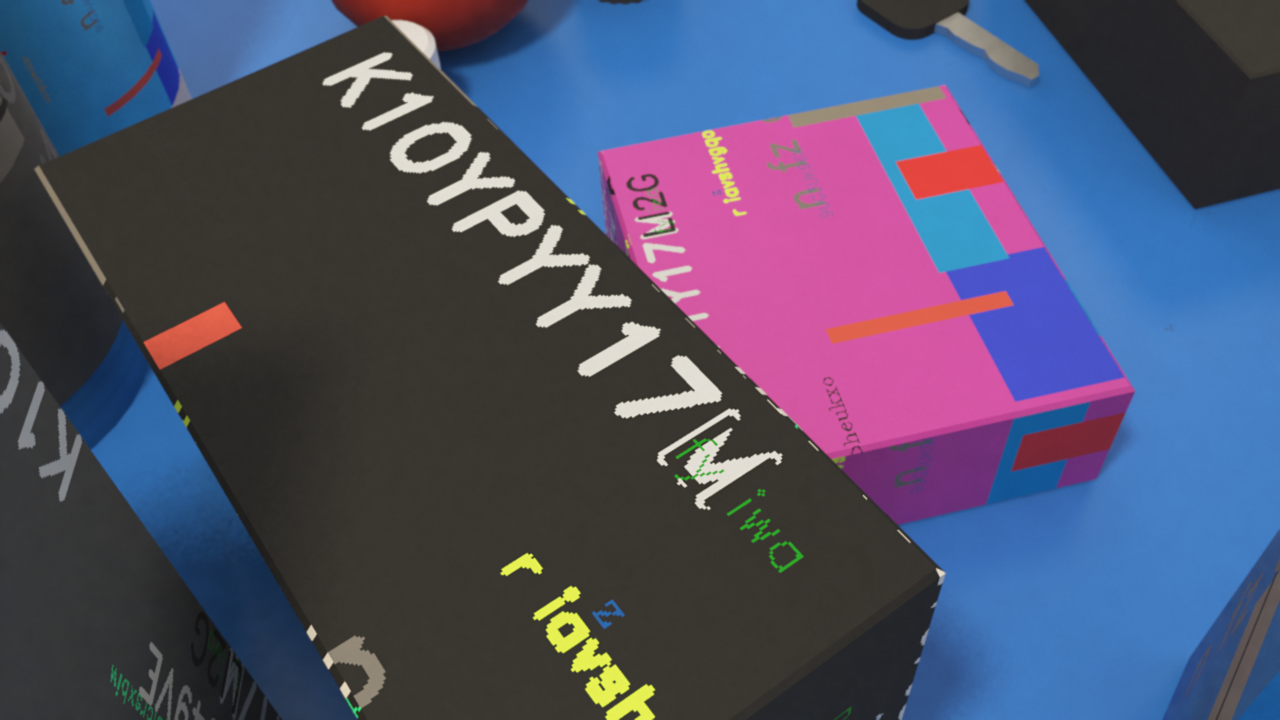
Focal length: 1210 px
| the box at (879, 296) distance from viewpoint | 0.22 meters |
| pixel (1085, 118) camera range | 0.29 meters |
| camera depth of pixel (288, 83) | 0.19 meters |
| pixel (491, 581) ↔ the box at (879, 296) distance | 0.11 meters |
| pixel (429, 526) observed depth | 0.14 meters |
